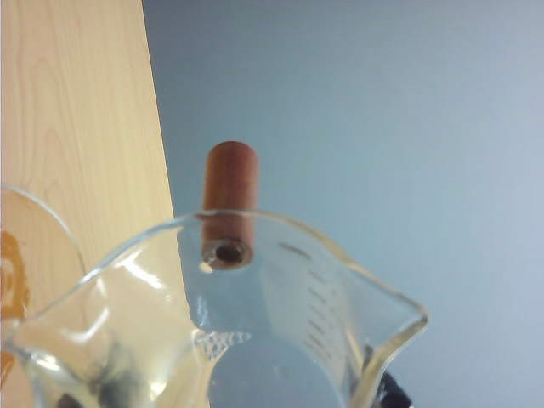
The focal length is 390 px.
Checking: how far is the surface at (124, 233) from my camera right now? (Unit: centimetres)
About 44.7 cm
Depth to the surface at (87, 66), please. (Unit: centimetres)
About 42.4 cm
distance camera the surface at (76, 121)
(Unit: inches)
About 15.7 in
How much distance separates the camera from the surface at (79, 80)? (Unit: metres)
About 0.408 m
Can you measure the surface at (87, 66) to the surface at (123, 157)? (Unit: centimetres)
About 10.5 cm
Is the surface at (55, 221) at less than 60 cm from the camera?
Yes
